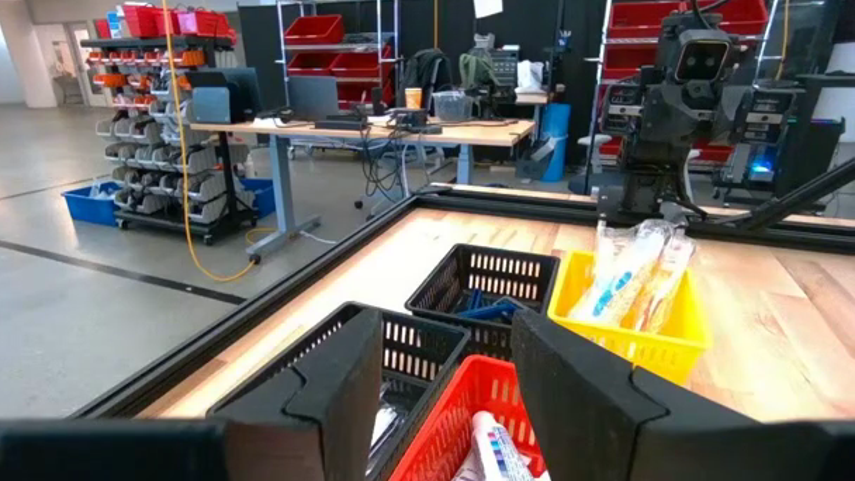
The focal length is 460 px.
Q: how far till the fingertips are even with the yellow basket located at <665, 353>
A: 7.3 inches.
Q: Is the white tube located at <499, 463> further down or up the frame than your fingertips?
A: Down.
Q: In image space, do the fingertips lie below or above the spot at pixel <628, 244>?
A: Below.
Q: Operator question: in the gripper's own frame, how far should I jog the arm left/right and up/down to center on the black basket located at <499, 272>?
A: 3.4 inches to the right and 5.1 inches down.
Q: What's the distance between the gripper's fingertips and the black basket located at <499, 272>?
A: 15.6 inches.
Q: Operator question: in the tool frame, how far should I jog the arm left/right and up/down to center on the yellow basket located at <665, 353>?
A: 6.8 inches to the right and 4.8 inches down.
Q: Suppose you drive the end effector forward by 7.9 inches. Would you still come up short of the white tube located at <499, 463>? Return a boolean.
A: False
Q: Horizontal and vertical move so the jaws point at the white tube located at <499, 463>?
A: 1.6 inches to the right and 5.5 inches down.
